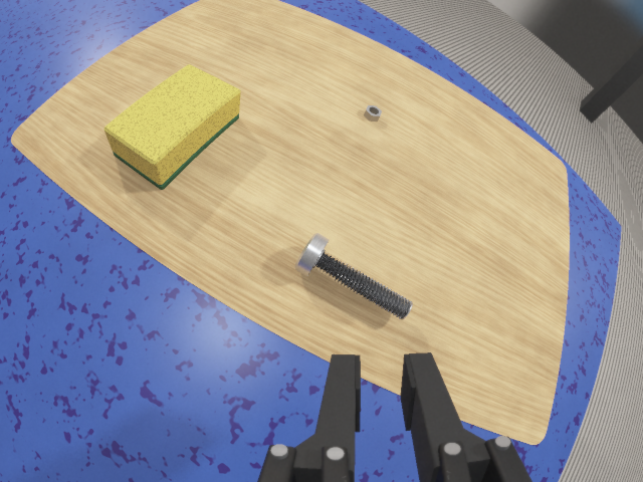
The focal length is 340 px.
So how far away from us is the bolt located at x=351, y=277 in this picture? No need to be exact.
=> Roughly 9 in
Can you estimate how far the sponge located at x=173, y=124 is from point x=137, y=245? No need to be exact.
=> Roughly 4 in
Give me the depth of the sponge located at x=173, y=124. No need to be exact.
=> Roughly 9 in
